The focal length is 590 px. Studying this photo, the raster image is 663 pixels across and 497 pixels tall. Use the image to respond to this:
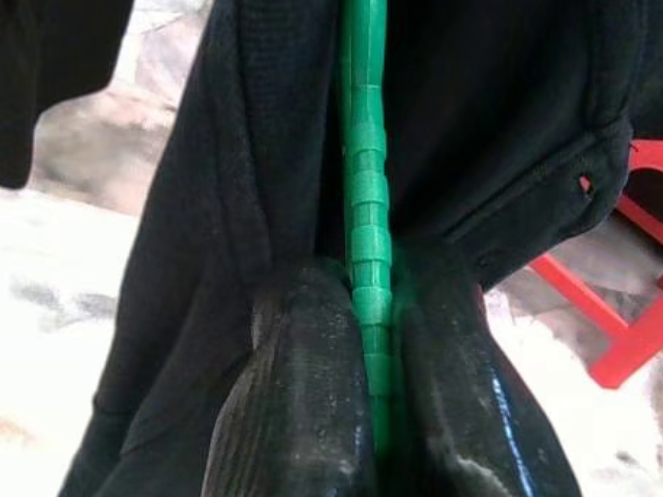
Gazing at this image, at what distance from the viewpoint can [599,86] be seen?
111mm

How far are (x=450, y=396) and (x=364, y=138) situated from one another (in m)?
0.042

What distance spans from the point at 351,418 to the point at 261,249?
0.048m

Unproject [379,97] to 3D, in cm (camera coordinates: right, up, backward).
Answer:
(0.7, 2.3, -9.1)

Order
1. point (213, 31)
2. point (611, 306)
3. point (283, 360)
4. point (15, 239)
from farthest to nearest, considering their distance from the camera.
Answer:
1. point (611, 306)
2. point (15, 239)
3. point (213, 31)
4. point (283, 360)

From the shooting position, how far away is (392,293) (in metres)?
0.081

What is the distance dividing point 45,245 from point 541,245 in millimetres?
966

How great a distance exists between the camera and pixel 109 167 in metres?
1.073

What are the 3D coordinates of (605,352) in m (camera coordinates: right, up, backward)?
(0.472, -0.180, -1.029)

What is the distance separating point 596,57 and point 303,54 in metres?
0.056

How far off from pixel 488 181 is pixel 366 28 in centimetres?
4.5

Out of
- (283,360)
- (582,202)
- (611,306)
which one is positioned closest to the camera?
(283,360)

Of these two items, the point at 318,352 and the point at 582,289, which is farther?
the point at 582,289

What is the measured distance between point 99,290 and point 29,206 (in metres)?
0.207

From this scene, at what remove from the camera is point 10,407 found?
802 millimetres

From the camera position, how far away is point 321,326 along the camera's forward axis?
6.9 centimetres

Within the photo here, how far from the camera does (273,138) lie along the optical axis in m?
0.093

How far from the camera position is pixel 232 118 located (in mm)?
90

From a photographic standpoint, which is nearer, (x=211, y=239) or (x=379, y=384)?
(x=379, y=384)

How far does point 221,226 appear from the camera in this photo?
0.102 metres

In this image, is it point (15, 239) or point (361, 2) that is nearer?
point (361, 2)

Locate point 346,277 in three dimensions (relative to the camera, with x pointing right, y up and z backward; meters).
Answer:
(0.002, -0.004, -0.082)

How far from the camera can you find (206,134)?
94 mm
